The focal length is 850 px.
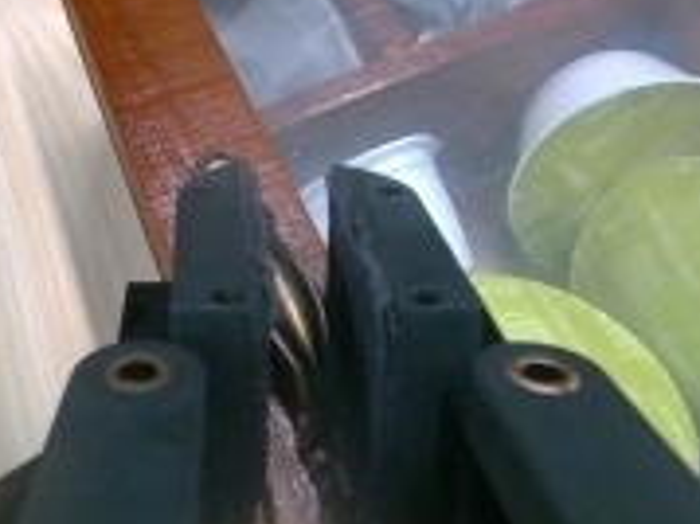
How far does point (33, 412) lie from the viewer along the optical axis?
206mm

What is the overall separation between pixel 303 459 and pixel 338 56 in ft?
0.34

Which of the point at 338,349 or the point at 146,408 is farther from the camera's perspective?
the point at 338,349

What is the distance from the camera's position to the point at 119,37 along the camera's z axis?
0.561ft

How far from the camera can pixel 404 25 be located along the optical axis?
186 millimetres

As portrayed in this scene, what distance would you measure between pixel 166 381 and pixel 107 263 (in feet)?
0.53

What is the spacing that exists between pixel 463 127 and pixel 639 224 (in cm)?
3.8

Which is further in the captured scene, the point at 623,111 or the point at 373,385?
the point at 623,111

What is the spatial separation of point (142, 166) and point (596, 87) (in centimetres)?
9.4

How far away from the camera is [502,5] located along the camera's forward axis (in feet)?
0.62

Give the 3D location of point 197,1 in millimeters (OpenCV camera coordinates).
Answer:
(-33, -56, 178)

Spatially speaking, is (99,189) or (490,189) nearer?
(490,189)

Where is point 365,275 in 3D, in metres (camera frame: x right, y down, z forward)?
(0.001, 0.001, 0.087)

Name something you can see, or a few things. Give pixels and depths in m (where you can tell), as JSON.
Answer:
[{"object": "glazed lid", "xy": [479, 52], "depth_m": 0.183}, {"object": "small metal knob", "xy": [291, 318]}]

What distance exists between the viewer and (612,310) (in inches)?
6.62

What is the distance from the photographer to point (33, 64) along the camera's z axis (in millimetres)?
260

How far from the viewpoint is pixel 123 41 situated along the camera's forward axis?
0.559ft

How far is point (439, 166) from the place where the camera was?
17.3cm
